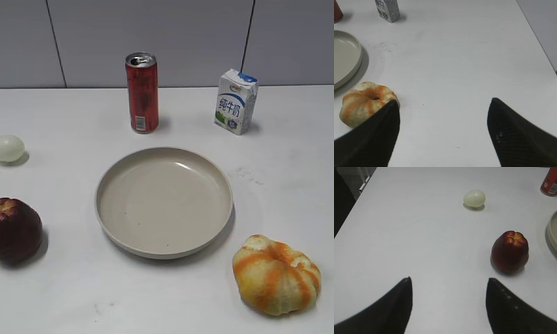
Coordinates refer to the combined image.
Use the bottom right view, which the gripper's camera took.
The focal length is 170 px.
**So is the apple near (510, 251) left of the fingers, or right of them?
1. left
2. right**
2.

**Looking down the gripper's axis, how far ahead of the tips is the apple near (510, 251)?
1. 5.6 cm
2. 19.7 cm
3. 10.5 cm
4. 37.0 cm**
2.

